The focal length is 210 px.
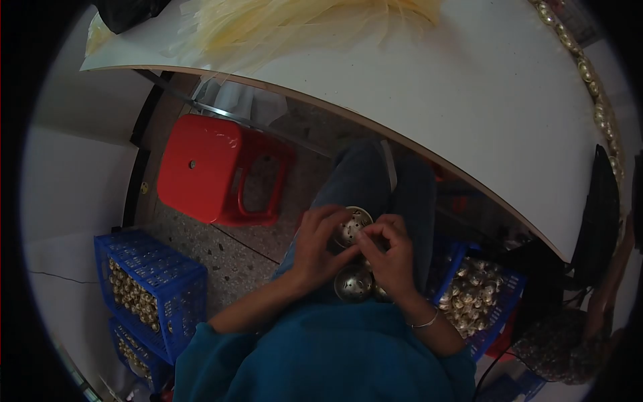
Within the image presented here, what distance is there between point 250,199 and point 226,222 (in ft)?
1.356

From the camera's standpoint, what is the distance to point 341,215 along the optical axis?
26.2 cm

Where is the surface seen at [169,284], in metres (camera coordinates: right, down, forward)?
(-0.753, 0.368, 0.646)

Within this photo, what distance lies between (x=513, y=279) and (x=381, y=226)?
83.1cm

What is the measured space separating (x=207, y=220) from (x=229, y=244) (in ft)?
1.551

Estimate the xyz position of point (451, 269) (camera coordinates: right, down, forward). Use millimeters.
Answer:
(338, 195, 513)

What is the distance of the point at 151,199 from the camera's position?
2.918 ft

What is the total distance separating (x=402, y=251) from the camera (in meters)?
0.233

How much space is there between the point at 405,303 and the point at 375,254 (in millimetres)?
78

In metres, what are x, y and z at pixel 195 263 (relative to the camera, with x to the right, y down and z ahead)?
(-0.750, 0.320, 0.882)

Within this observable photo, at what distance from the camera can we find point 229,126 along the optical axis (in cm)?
44.1

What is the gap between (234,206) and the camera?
508 mm

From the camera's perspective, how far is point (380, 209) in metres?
0.337

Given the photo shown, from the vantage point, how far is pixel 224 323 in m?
0.234

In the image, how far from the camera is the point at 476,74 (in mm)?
124

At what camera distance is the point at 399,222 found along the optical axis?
0.877 feet

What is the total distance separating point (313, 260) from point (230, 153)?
0.359 meters
